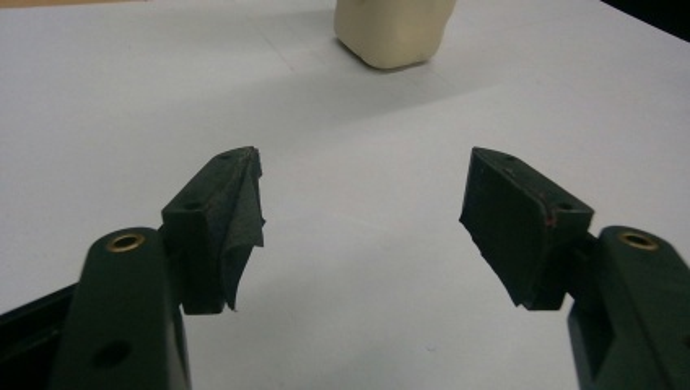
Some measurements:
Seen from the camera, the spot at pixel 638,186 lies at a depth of 26.1 centimetres.
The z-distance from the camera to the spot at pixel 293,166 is 22.4 centimetres.
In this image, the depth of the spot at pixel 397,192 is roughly 22.2 centimetres.
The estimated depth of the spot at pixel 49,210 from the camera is 17.8 centimetres.
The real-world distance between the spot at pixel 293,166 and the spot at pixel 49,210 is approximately 12.9 centimetres.
